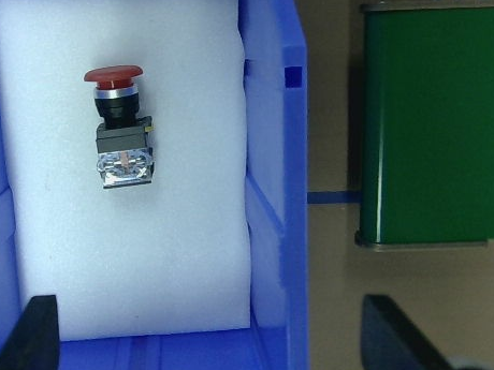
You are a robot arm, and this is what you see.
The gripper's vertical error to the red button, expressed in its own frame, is 7.1 cm up.
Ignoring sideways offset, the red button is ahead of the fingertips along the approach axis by 15.9 cm.
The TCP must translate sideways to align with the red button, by 5.1 cm to the left.
